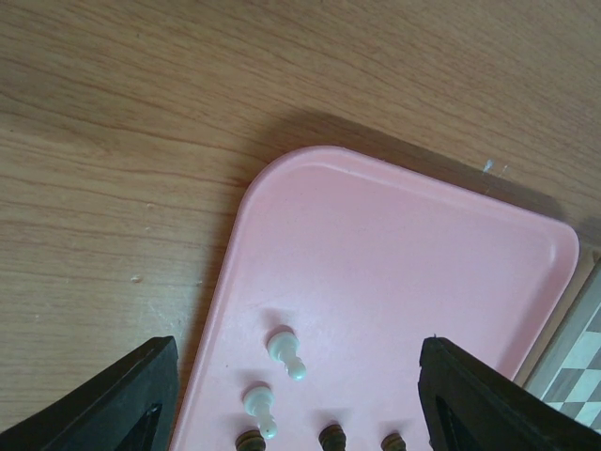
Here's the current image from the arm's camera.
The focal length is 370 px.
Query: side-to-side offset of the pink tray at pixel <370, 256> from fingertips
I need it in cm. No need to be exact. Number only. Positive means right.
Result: +3
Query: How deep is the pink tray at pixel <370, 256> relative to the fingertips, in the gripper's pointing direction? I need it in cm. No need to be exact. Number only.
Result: 9
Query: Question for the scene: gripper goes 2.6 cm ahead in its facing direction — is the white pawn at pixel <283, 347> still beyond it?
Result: yes
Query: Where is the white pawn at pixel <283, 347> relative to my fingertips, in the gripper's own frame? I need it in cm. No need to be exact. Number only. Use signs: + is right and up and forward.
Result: [-1, -5, +6]
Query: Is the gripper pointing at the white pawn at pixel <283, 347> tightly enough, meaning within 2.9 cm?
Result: no
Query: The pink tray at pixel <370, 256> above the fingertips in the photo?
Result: yes
